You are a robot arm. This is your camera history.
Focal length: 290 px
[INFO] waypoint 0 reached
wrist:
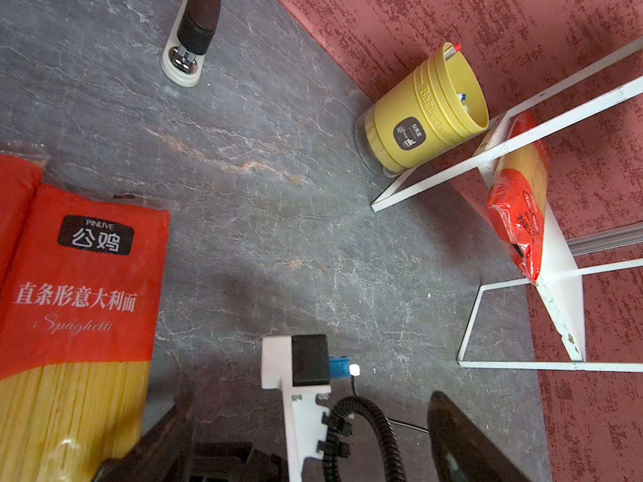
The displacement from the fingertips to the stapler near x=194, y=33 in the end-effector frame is 10 centimeters to the left, 13 centimeters up and 25 centimeters forward.
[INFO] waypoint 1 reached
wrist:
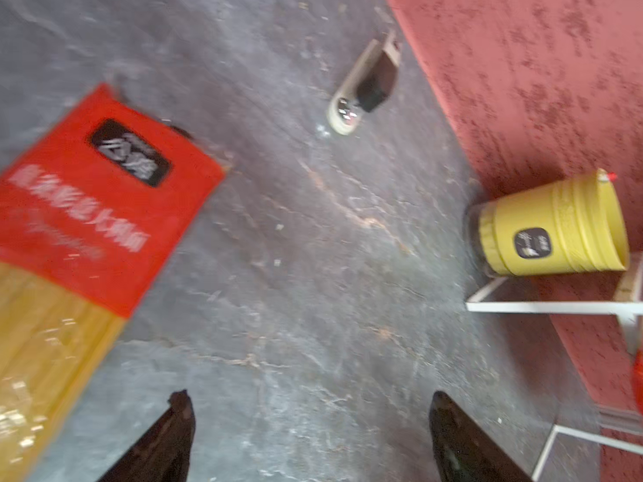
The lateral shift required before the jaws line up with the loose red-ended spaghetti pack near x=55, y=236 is 12 centimeters to the left.
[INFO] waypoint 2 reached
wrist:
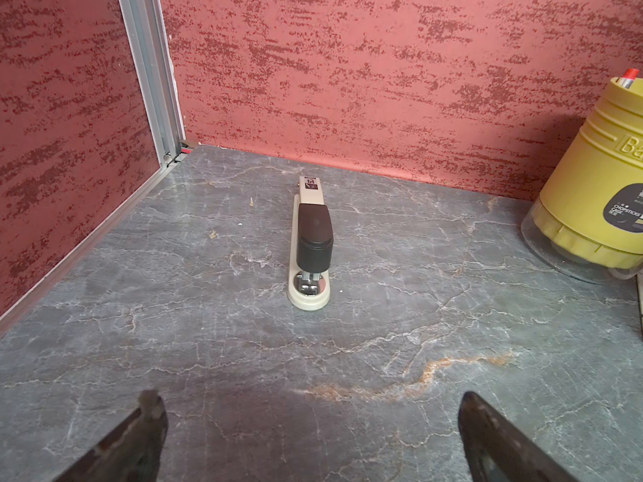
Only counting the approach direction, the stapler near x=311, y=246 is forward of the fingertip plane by 13 centimeters.
